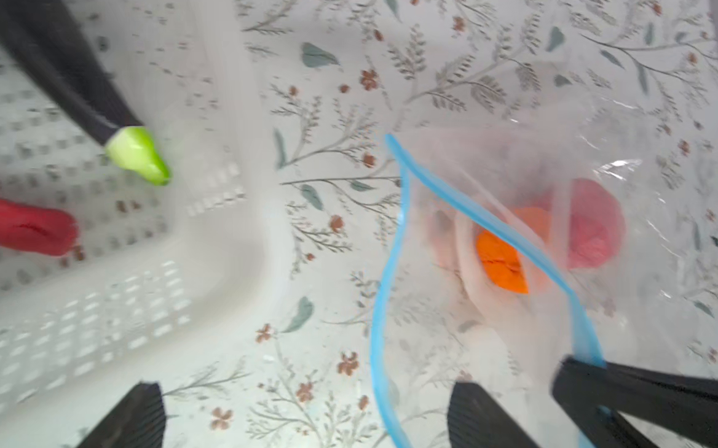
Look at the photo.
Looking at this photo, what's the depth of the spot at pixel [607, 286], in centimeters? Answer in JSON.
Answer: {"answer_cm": 44.2}
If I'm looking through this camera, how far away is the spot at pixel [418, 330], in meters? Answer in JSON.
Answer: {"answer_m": 0.340}
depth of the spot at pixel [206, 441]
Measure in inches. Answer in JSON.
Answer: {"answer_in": 10.5}
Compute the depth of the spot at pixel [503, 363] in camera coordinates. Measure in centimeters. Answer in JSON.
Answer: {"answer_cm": 38.1}
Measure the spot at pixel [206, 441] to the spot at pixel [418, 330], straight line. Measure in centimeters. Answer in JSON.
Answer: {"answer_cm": 16.7}
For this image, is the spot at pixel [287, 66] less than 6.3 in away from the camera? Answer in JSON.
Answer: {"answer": false}
